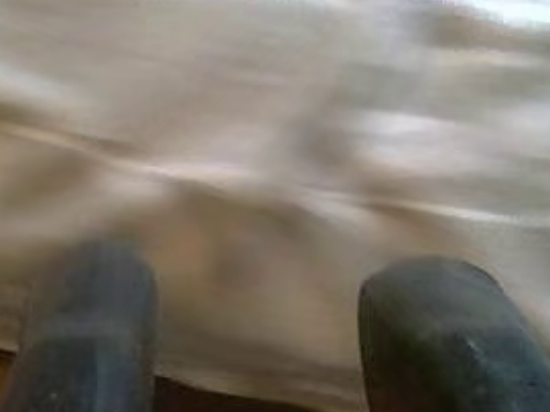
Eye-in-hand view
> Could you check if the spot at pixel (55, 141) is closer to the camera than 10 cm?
no
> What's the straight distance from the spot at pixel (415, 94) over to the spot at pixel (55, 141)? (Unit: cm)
about 12.9 cm
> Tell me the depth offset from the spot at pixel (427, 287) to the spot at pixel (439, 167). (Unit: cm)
about 21.0 cm
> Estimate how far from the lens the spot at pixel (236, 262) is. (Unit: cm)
about 30.4 cm
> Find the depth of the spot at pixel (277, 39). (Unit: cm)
about 29.9 cm
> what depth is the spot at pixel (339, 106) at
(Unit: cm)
about 29.8 cm
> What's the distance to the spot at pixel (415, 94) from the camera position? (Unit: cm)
about 30.1 cm
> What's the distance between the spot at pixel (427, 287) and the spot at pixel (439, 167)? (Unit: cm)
about 21.5 cm
